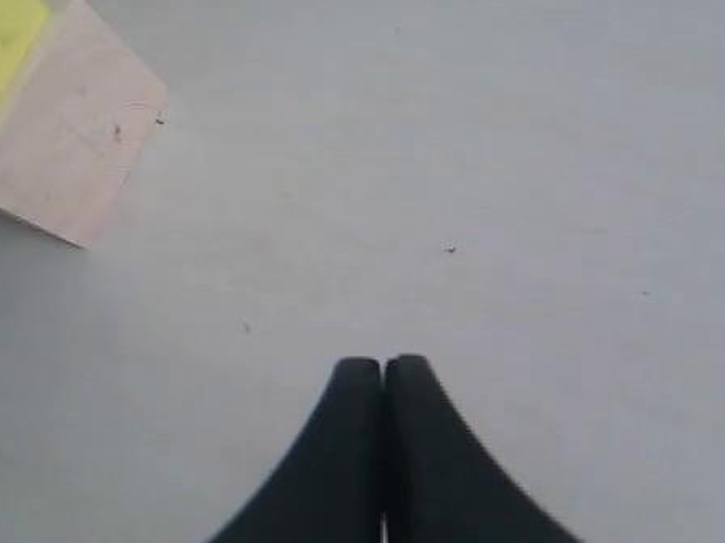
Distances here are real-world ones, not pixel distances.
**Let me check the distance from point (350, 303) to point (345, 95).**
9.0 cm

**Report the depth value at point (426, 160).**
31.9 cm

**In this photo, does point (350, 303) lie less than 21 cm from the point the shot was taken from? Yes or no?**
no

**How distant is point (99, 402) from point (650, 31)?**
26.6 cm

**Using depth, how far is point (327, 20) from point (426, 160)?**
8.1 cm

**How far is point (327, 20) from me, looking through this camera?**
34.3 cm

